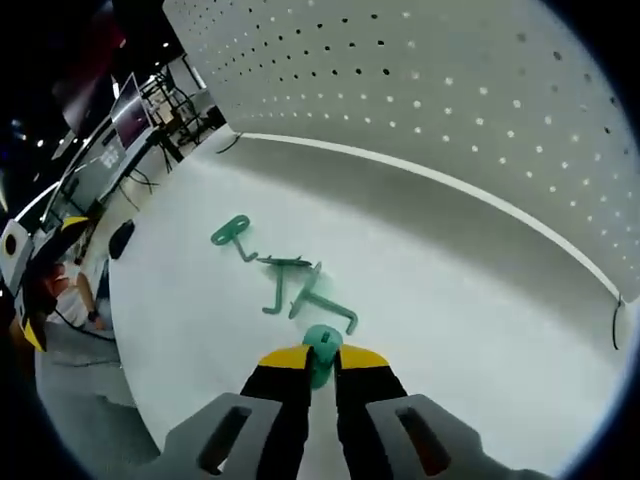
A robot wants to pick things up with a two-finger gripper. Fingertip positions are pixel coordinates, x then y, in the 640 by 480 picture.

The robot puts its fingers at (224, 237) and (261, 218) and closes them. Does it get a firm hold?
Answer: No

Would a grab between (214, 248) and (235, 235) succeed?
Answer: No

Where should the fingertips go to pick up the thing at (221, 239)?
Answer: [[203, 258], [268, 207]]

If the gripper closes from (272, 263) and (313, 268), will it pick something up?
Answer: No

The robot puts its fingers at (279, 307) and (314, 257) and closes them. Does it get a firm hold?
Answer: Yes

